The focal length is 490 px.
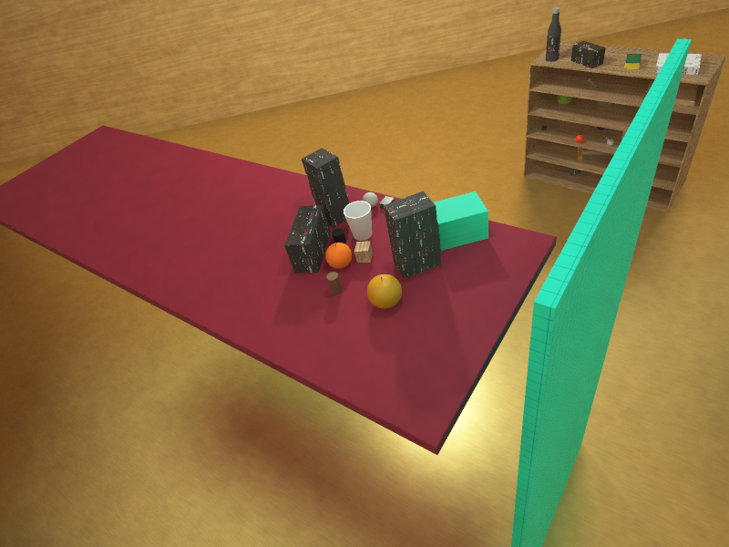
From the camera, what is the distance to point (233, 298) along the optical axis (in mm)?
1219

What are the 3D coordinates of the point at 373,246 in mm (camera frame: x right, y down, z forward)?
(22, -69, 1267)

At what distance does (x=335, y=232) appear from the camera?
1278 mm

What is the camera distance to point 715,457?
1.613m

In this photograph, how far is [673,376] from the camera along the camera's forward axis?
6.030ft

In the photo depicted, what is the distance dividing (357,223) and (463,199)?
267 mm

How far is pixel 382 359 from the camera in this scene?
1.010 meters

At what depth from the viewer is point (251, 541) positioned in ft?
5.506

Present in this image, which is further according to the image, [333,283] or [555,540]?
[555,540]

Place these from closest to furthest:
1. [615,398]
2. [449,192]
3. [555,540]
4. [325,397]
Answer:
[555,540] → [615,398] → [325,397] → [449,192]

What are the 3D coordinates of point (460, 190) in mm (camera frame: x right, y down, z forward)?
(561, -481, 2878)

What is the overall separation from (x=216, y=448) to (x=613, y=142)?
7.660 ft

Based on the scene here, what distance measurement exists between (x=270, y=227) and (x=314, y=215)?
213 mm

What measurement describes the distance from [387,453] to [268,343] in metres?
0.932

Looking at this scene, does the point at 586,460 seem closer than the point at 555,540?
No

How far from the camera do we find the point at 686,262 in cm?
221.1

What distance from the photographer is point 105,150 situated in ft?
6.454
